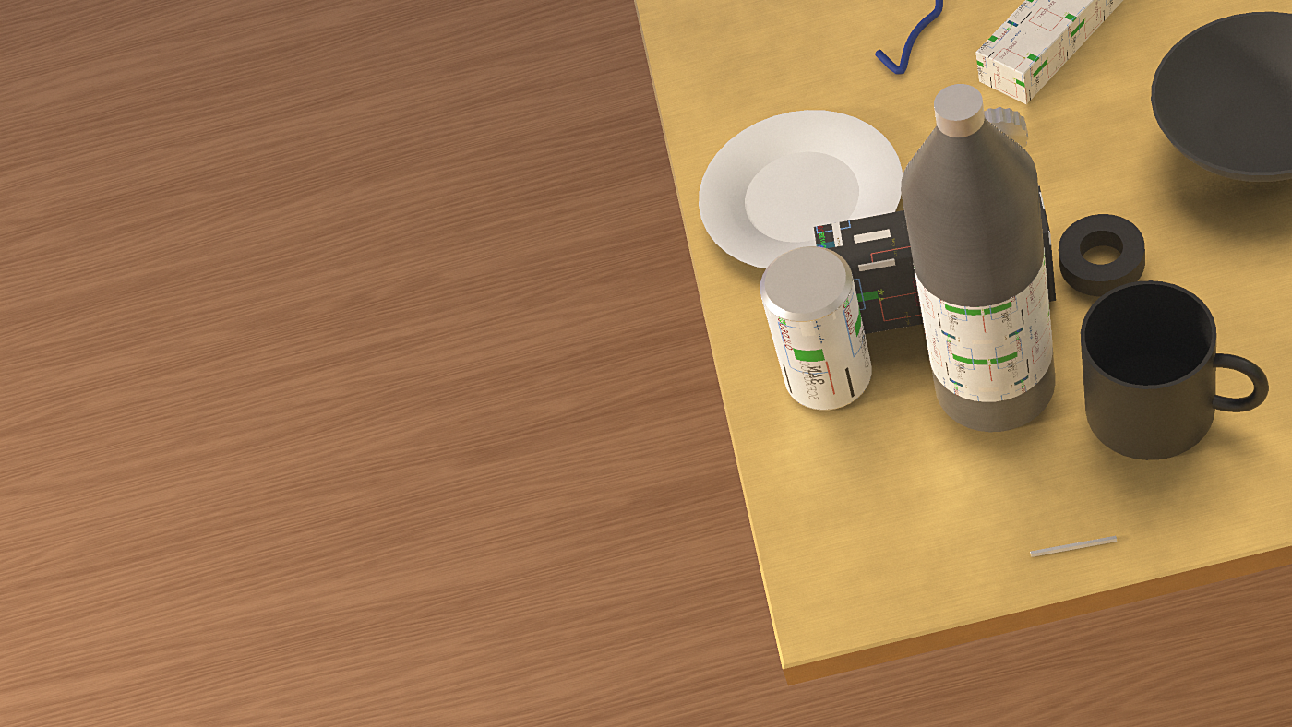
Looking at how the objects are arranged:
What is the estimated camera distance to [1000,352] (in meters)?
1.451

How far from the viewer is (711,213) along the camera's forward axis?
5.531 ft

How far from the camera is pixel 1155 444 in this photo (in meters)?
1.474

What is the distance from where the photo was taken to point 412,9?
315.3 cm

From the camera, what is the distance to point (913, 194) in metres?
1.360

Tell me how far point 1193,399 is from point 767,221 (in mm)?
391

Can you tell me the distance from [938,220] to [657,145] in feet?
5.162

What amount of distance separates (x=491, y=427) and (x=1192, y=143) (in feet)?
4.103

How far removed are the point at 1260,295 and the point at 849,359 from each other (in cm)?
30.8

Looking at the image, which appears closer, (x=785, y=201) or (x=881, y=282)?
(x=881, y=282)

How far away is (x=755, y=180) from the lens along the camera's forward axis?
1.708m

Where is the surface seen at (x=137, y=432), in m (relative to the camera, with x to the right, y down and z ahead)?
(-0.674, 0.091, 2.800)

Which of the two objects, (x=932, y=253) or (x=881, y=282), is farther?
(x=881, y=282)

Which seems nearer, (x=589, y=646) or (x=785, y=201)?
(x=785, y=201)

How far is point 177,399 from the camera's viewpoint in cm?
281.8

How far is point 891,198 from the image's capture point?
5.434ft

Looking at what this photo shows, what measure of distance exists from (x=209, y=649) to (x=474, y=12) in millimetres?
1062

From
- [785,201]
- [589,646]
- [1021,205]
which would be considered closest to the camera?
[1021,205]

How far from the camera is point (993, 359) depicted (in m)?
1.456

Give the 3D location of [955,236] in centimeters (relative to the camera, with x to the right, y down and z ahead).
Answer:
(19.8, -8.1, 134.9)

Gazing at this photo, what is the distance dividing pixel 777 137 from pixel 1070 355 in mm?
318

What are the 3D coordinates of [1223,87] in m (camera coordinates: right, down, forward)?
(0.453, -0.217, 1.657)

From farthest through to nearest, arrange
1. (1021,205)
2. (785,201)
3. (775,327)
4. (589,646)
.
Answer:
1. (589,646)
2. (785,201)
3. (775,327)
4. (1021,205)
